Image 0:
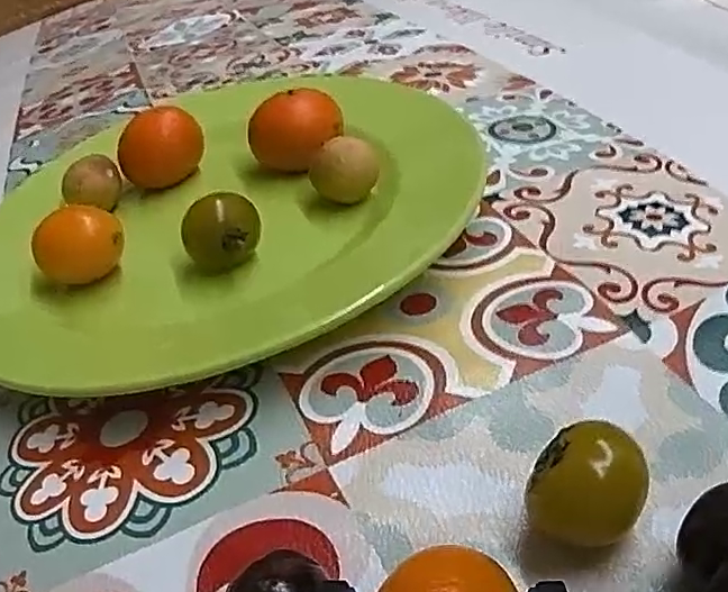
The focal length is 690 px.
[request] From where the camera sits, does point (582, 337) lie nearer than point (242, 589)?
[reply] nope
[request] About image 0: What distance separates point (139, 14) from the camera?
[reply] 68.6 centimetres
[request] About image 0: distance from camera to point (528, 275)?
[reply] 22.5 centimetres
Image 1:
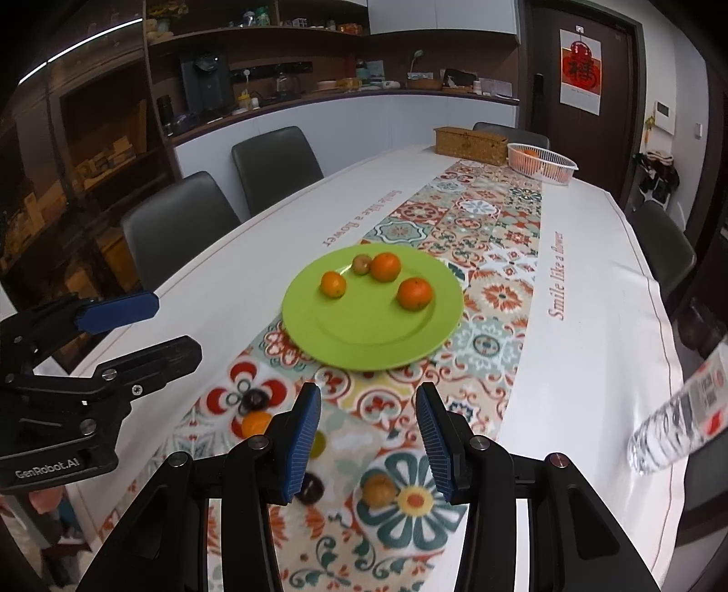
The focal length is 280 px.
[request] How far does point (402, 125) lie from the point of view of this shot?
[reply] 168.4 centimetres
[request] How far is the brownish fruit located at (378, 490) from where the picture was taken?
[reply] 18.0 centimetres
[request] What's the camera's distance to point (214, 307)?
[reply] 37.7 centimetres
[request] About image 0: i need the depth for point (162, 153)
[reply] 28.9 centimetres
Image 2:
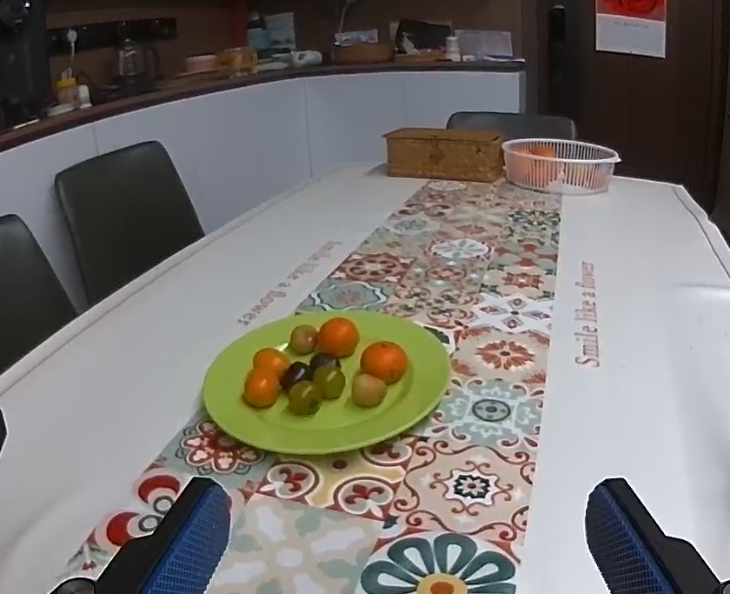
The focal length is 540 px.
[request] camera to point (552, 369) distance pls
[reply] 47.7 centimetres
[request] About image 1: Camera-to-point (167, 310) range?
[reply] 38.6 centimetres
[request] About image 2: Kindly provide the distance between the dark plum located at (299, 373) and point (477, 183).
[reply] 79.2 centimetres
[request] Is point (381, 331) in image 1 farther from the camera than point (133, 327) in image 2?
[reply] nope
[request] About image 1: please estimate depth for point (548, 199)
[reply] 58.7 centimetres
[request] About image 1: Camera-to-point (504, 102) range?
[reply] 124.9 centimetres
